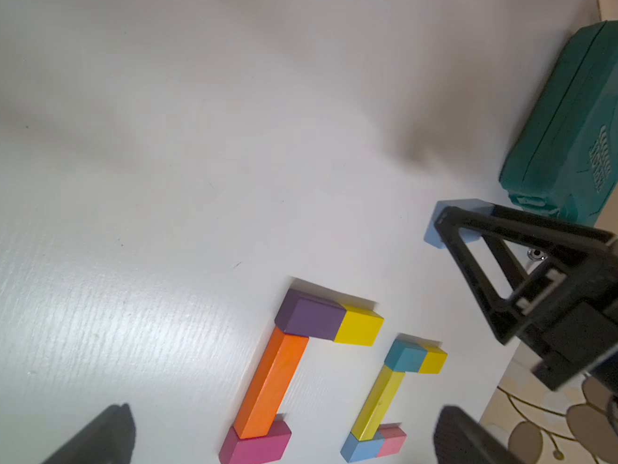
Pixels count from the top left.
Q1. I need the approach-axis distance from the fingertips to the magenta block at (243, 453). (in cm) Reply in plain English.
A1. The forward offset of the magenta block at (243, 453) from the gripper's fingertips along the tool axis is 9.5 cm.

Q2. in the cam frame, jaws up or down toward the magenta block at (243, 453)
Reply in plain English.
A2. To face the magenta block at (243, 453) head-on, the arm should shift in its camera frame down.

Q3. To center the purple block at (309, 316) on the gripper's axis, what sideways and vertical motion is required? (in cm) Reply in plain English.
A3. To center the purple block at (309, 316) on the tool axis, the gripper moves 1.9 cm right and 7.1 cm down.

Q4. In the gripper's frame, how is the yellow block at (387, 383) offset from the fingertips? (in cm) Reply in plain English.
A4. The hand-frame displacement from the fingertips to the yellow block at (387, 383) is 11.7 cm right, 20.6 cm down and 19.1 cm forward.

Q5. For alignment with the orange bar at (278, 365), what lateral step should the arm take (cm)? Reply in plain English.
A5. Lining my fingers up with the orange bar at (278, 365) takes a sideways move of 0.6 cm left.

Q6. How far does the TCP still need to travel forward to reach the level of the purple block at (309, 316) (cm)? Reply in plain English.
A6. In the gripper's forward direction, the gap from the tips to the purple block at (309, 316) measures 13.4 cm.

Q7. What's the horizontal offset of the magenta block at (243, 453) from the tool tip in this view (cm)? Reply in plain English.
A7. To be in line with the magenta block at (243, 453), the fingertips should slide 3.4 cm left.

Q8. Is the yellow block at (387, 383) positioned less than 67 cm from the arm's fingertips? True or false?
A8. true

